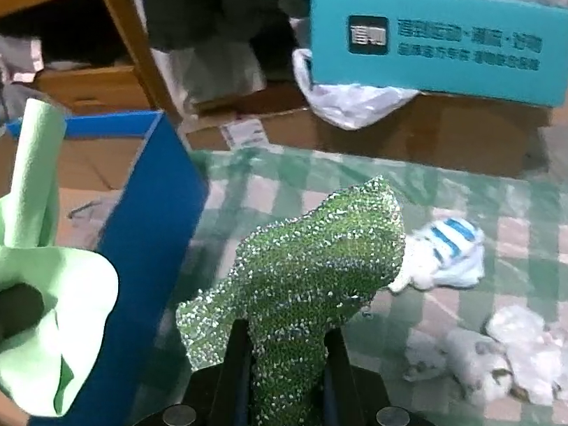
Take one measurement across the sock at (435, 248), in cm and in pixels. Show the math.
Real size ≈ 5.1 cm
Edge pixels: (433, 220), (438, 287)
Apparent size = √((438 - 433)² + (287 - 220)²) = 67 px
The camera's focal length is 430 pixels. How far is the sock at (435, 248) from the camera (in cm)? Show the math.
Depth = focal length · real size / apparent size = 430 · 5.1 / 67 = 32.7 cm
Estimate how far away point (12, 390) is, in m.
0.141
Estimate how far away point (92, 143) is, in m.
0.378
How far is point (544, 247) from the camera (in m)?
0.325
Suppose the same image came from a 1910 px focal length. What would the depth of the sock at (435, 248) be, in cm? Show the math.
Depth = focal length · real size / apparent size = 1910 · 5.1 / 67 = 145.4 cm
